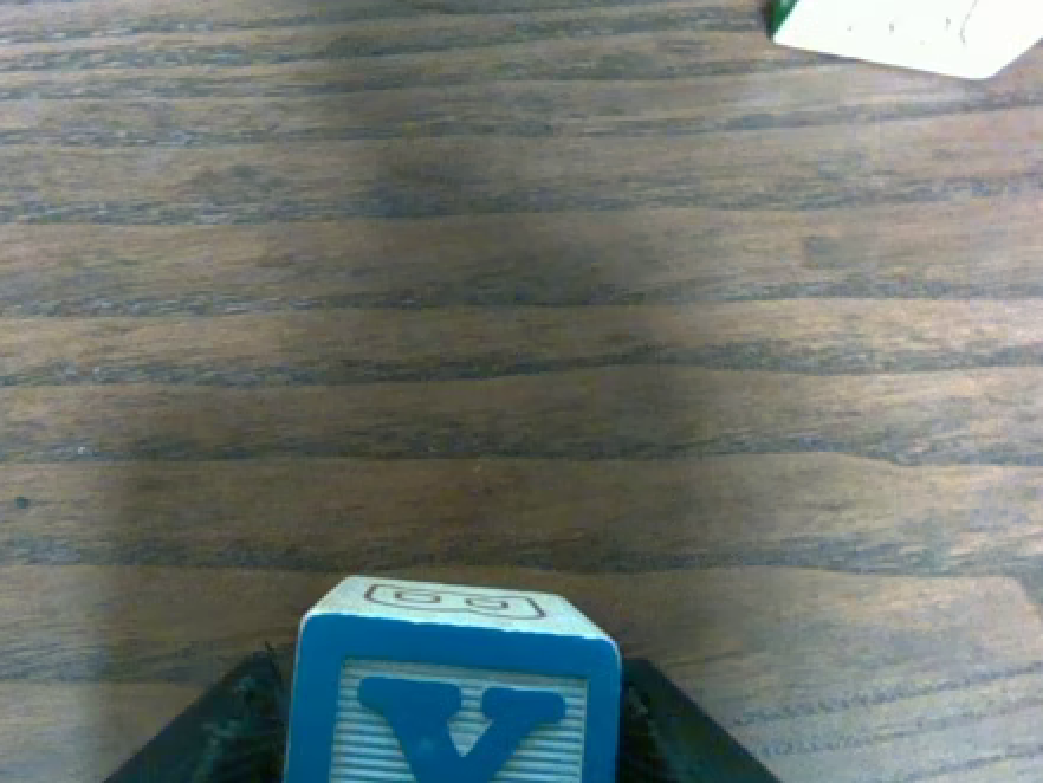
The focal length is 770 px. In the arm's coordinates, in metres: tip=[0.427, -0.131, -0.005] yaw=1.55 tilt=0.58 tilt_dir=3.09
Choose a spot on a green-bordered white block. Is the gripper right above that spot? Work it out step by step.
Green-bordered white block: at (956, 36)
Spot straight below the gripper: (439, 696)
Offset right in the picture ≈ 0.065 m
Offset up in the picture ≈ 0.084 m
Picture right, in the arm's axes = (cos(yaw), sin(yaw)) = (cos(1.55), sin(1.55)) = (0.021, 1.000)
Picture up, in the arm's axes = (-sin(yaw), cos(yaw)) = (-1.000, 0.021)
Move = offset right · picture right + offset up · picture up = 0.065 · (0.021, 1.000) + 0.084 · (-1.000, 0.021) = (-0.083, 0.067) m
Goal = tip + move = (0.427, -0.131) + (-0.083, 0.067) = (0.344, -0.064) m
Distance to move = √((-0.083)² + 0.067²) = 0.107 m
Lined up (within 0.02 m)? 0.107 ≥ 0.02, so no
